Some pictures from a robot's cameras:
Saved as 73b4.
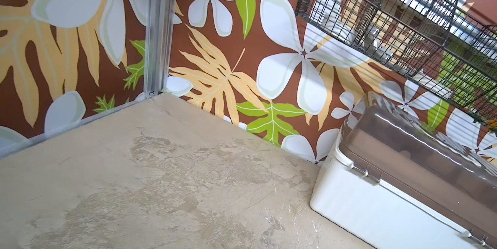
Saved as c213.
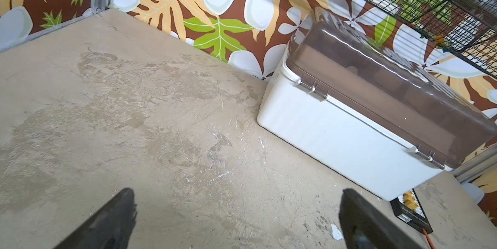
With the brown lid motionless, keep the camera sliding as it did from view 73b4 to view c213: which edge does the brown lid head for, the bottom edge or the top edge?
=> The top edge
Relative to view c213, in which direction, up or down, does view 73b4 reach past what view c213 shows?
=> Up
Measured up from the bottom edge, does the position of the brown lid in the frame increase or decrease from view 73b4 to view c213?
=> Increase
